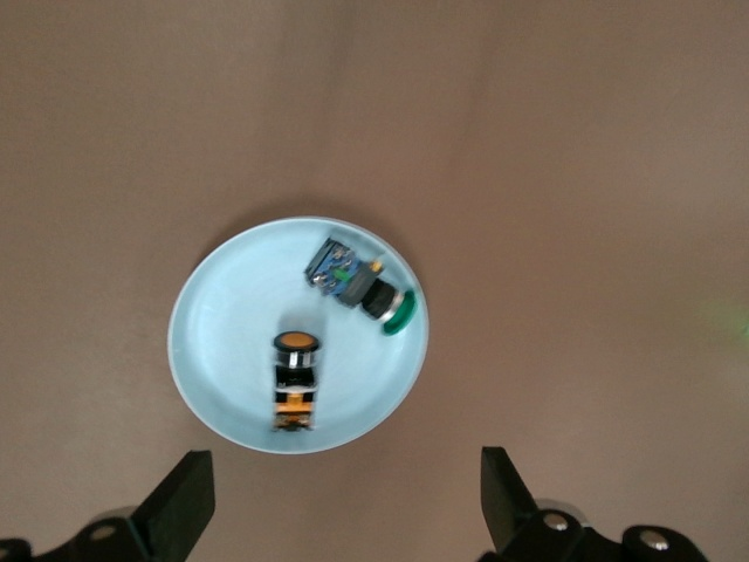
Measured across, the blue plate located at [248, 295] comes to 18.6 cm.
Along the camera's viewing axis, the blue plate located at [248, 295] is 32.6 cm out.
